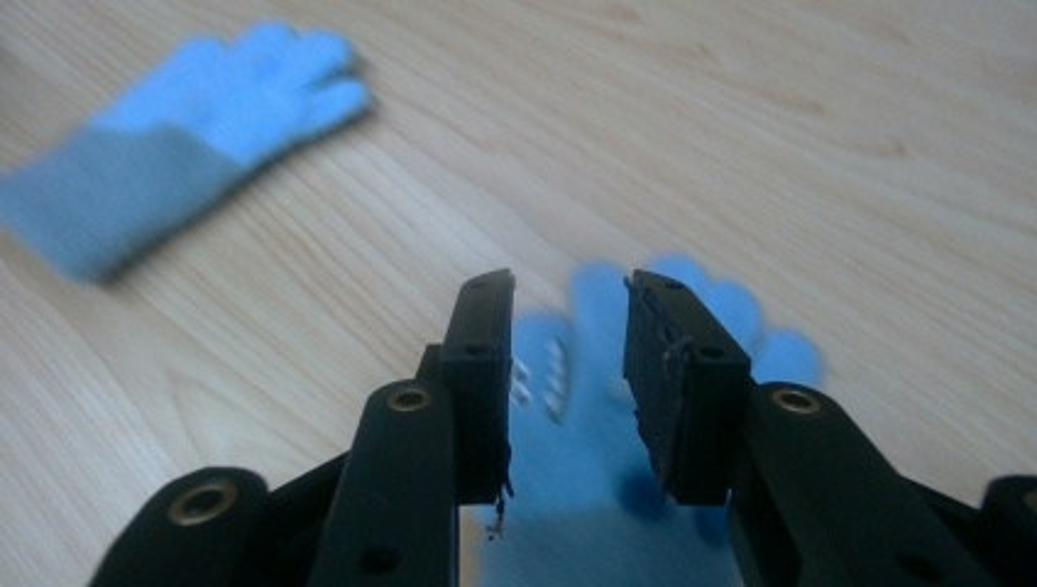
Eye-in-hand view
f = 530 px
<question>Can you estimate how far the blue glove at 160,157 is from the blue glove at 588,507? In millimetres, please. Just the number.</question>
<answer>177</answer>
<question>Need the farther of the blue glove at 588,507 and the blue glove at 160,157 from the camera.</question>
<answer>blue glove at 160,157</answer>
